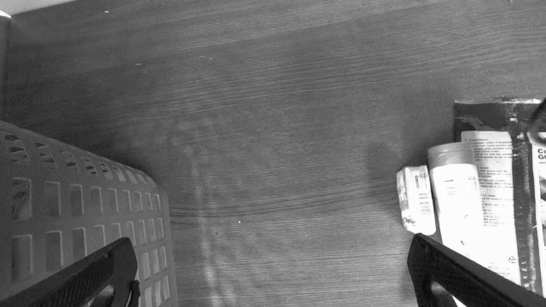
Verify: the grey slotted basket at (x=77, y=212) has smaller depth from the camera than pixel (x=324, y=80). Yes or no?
Yes
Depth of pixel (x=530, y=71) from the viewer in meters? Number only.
0.357
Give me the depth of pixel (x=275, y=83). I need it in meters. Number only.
0.412
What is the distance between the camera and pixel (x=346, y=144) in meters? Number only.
0.380
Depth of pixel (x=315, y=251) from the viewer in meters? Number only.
0.365
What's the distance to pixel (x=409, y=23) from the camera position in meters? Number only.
0.393
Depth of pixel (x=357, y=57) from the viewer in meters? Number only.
0.398
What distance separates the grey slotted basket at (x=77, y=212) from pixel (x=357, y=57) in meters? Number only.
0.380
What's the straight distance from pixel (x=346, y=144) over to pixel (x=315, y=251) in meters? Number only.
0.149
